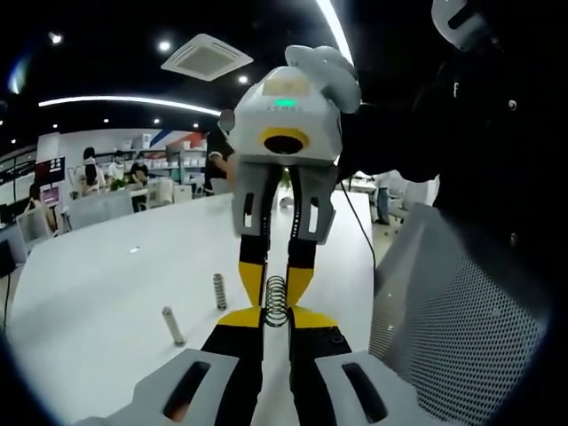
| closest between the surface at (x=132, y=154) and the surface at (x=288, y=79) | The surface at (x=288, y=79). |
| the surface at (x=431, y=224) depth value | 23 cm. |
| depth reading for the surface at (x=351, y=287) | 30 cm. |
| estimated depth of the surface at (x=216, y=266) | 37 cm. |
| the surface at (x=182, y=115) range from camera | 374 cm. |
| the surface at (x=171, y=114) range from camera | 351 cm. |
